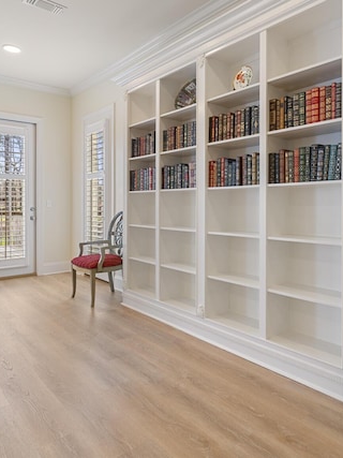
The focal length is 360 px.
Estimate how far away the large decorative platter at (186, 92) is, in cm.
330.9
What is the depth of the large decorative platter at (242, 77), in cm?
278.1
